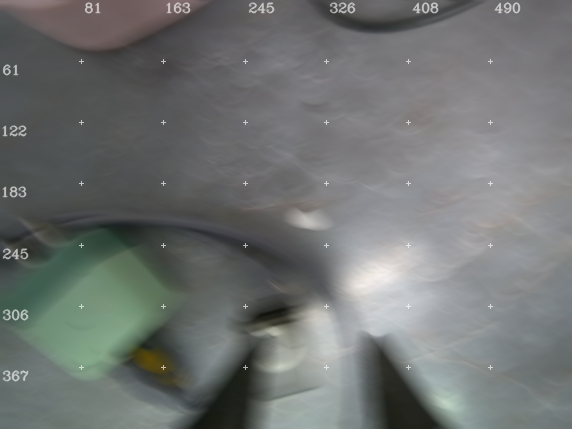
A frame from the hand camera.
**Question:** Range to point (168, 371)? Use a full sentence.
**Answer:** Relative to the camera, point (168, 371) sits at a depth of 123 mm.

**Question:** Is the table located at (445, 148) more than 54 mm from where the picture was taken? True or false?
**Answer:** true

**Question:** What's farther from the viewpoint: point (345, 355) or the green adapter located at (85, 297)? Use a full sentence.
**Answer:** Of point (345, 355) and the green adapter located at (85, 297), the one with the larger depth is point (345, 355).

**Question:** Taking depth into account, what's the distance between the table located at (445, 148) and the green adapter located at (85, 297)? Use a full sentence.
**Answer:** The green adapter located at (85, 297) lies at a distance from the table located at (445, 148) of about 167 mm.

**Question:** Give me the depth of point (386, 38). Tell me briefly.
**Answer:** Point (386, 38) has a depth from the camera of 107 mm.

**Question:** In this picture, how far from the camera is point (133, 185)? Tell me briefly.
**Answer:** The camera is separated from point (133, 185) by 120 mm.

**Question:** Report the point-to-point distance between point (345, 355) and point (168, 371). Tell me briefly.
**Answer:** The distance of point (345, 355) from point (168, 371) is about 89 mm.

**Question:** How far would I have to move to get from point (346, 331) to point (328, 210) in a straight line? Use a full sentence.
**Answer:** A string stretched from point (346, 331) to point (328, 210) would measure 62 mm.

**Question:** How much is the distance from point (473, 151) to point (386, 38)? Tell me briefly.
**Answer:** Point (473, 151) and point (386, 38) are 68 mm apart.

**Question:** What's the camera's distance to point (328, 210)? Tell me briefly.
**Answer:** In camera coordinates, point (328, 210) has a depth of 119 mm.

